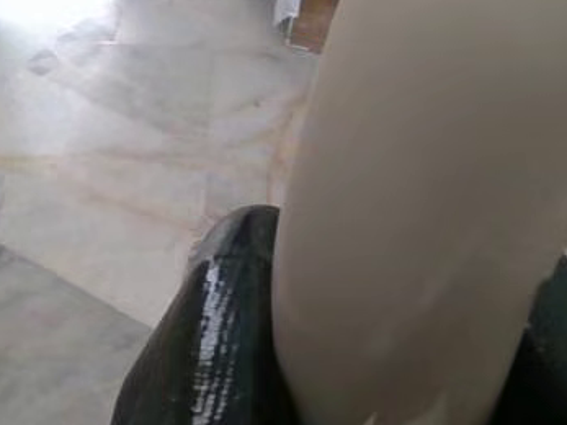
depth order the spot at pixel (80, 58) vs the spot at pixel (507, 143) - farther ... the spot at pixel (80, 58)
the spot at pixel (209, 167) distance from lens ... 102.1 centimeters
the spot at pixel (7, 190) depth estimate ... 95.2 centimeters
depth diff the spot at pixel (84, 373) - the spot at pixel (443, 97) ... 72.1 centimeters
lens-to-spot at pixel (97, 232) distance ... 92.2 centimeters
